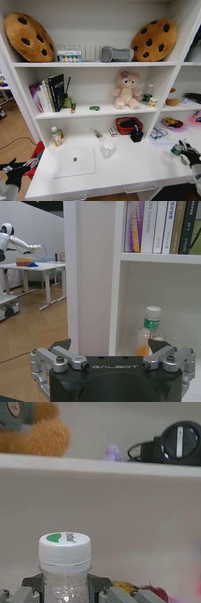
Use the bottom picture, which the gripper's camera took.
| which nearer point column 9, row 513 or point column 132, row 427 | point column 9, row 513 |
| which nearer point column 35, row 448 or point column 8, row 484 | point column 35, row 448 |
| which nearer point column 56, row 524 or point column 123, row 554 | point column 56, row 524 |
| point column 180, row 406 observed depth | 0.940 m |
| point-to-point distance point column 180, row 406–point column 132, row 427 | 0.185 m |
